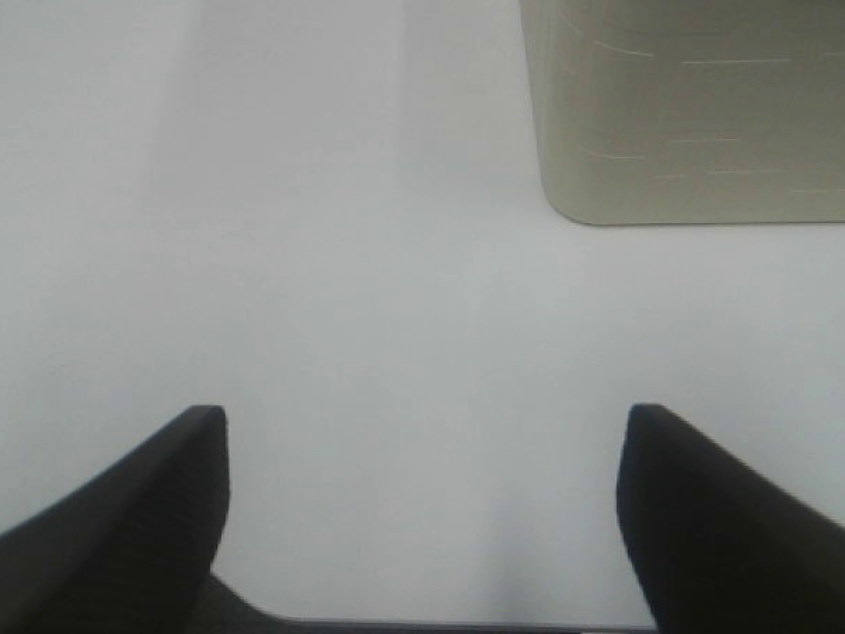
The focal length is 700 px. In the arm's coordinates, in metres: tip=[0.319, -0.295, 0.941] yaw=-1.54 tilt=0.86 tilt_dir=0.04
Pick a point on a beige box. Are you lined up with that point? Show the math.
Beige box: pixel (690, 87)
Where the gripper would land, going straight down: (411, 579)
Offset right in the image ≈ 0.121 m
Offset up in the image ≈ 0.191 m
Image right, in the arm's axes = (cos(yaw), sin(yaw)) = (cos(-1.54), sin(-1.54)) = (0.031, -1.000)
Image up, in the arm's axes = (-sin(yaw), cos(yaw)) = (1.000, 0.031)
Move = offset right × image right + offset up × image up = 0.121 × (0.031, -1.000) + 0.191 × (1.000, 0.031) = (0.195, -0.115) m
Target = tip + move = (0.319, -0.295) + (0.195, -0.115) = (0.514, -0.410) m
Distance to move = √(0.195² + (-0.115)²) = 0.226 m
Lined up (within 0.02 m)? 0.226 ≥ 0.02, so no
